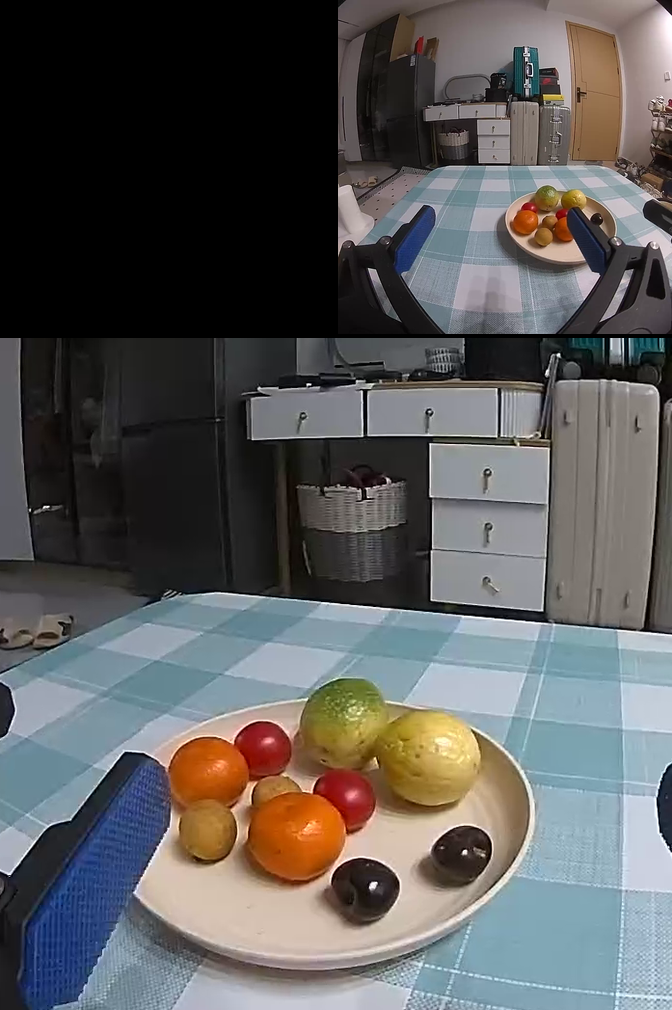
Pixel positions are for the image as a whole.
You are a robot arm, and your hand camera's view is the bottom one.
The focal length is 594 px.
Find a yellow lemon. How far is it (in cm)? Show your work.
Location: (428, 759)
Edge pixels: (391, 721), (465, 794)
Span in the image = √((465 - 391)² + (794 - 721)²) = 104 px
True span ≈ 5.1 cm
Distance = focal length · true span / span in the image = 594 · 5.1 / 104 = 29.1 cm
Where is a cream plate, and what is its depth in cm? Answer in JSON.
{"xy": [243, 908], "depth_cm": 21.5}
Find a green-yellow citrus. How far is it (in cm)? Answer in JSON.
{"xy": [345, 722], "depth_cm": 30.0}
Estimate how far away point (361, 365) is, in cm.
207.0
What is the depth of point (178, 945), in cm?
19.4
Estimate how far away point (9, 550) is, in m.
2.56
